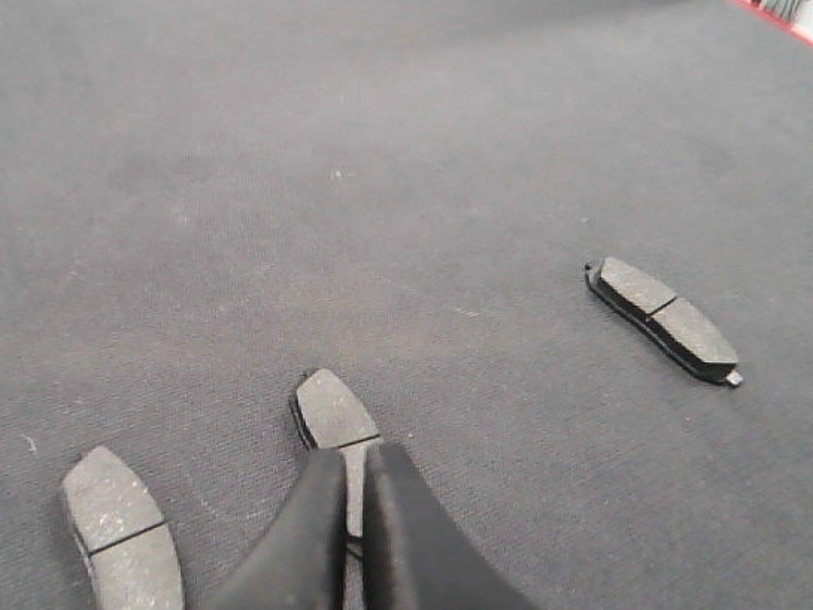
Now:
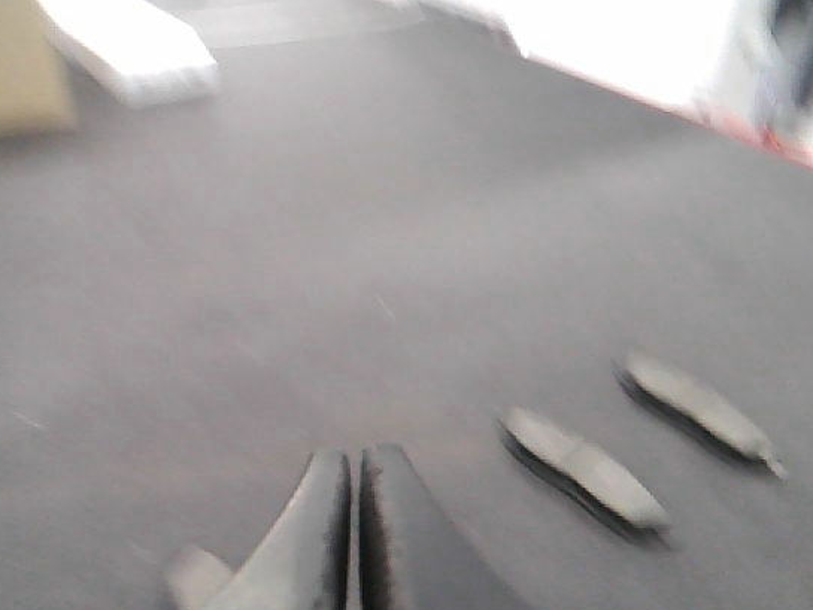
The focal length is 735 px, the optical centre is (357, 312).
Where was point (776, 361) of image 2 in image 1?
[750, 263]
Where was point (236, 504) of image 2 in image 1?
[150, 394]
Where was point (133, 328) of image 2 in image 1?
[38, 175]
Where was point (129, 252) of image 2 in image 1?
[37, 79]
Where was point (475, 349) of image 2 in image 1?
[432, 229]
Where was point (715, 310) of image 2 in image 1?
[693, 201]
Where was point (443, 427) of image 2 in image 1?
[390, 317]
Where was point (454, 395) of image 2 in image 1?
[404, 281]
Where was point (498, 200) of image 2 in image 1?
[473, 52]
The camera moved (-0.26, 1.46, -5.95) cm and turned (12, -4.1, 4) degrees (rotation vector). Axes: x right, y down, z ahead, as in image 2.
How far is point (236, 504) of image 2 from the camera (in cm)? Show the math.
In image 1: (150, 394)
Lens distortion: small
Without the rotation = (150, 394) rotated by (-12, 4.1, -4) degrees = (209, 566)
Parallax in y = 566 - 504 = 62 px
Pixels from centre = 566 - 312 = 254 px
Depth = (focal length · move down - pixels from centre · move ahead) / parallax = (735 · 1.46 - 254 · (-5.95)) / 62 = (1073.1 - (-1511.3)) / 62 = 2584.4 / 62 = 41.7 cm
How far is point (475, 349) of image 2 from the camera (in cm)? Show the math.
In image 1: (432, 229)
Lens distortion: small
Without the rotation = (432, 229) rotated by (-12, 4.1, -4) degrees = (485, 376)
Parallax in y = 376 - 349 = 27 px
Pixels from centre = 376 - 312 = 64 px
Depth = (focal length · move down - pixels from centre · move ahead) / parallax = (735 · 1.46 - 64 · (-5.95)) / 27 = (1073.1 - (-380.8)) / 27 = 1453.9 / 27 = 53.8 cm
